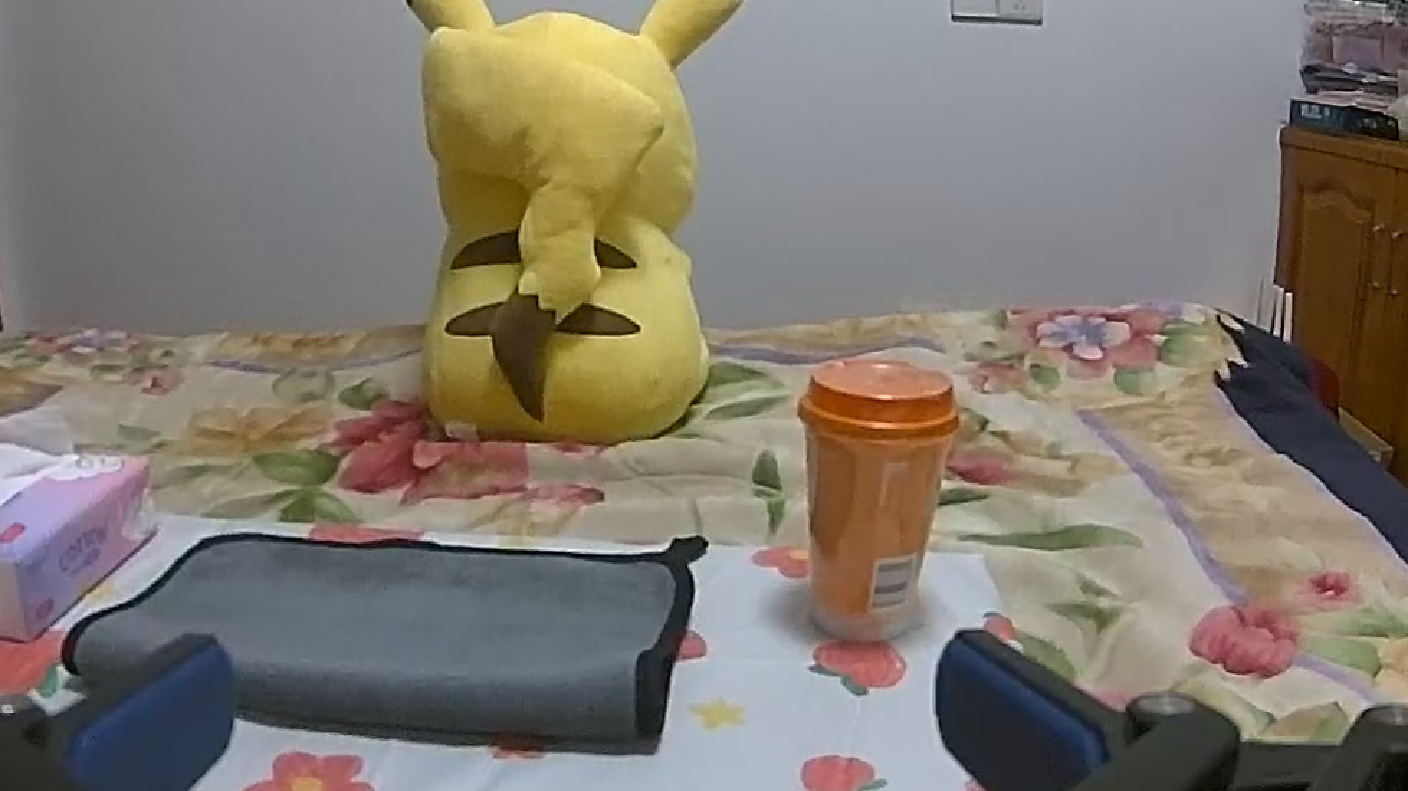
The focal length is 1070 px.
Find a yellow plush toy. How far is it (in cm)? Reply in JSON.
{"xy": [557, 120], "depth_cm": 81.2}
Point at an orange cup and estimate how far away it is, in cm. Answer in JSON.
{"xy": [876, 417], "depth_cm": 50.6}
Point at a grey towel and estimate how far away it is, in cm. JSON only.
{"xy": [406, 632], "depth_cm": 53.8}
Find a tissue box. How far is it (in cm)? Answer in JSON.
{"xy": [6, 574], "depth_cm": 52.3}
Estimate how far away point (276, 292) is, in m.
2.02
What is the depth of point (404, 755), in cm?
45.5
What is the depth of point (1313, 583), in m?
0.59
